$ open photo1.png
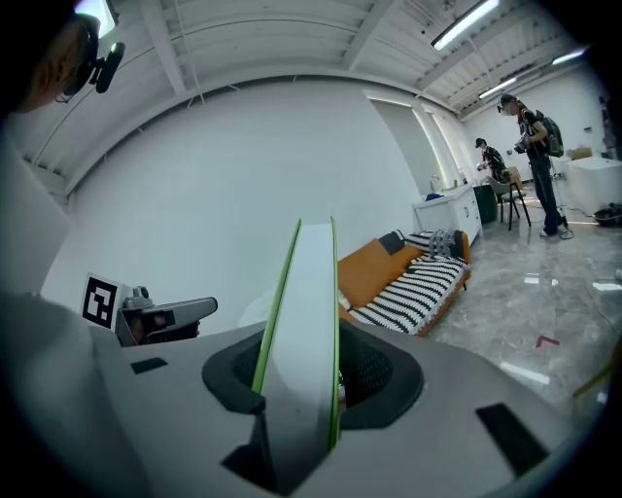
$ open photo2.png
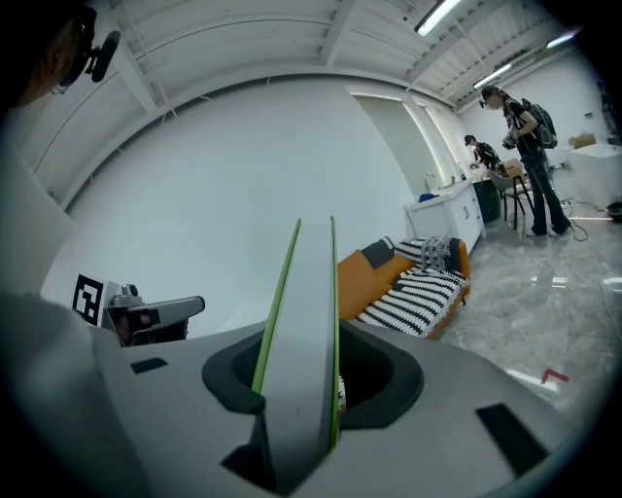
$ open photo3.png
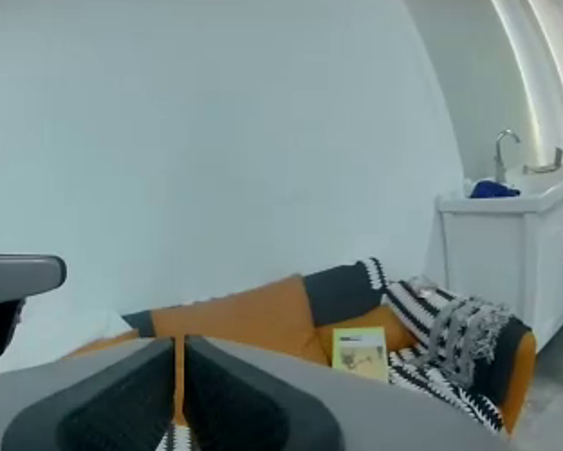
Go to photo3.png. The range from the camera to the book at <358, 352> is 33.4 inches.
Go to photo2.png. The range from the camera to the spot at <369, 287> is 35.7 inches.
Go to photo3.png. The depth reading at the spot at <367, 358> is 33.0 inches.
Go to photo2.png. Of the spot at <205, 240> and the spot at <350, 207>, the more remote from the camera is the spot at <350, 207>.
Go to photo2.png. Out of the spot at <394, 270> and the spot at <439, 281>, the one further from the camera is the spot at <394, 270>.
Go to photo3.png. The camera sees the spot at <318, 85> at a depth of 42.8 inches.
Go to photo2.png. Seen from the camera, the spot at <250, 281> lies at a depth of 38.7 inches.
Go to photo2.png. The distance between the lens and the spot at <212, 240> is 36.7 inches.
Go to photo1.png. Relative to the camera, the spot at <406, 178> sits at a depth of 57.1 inches.
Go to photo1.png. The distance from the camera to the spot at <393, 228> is 54.5 inches.
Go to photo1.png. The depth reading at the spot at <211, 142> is 37.0 inches.
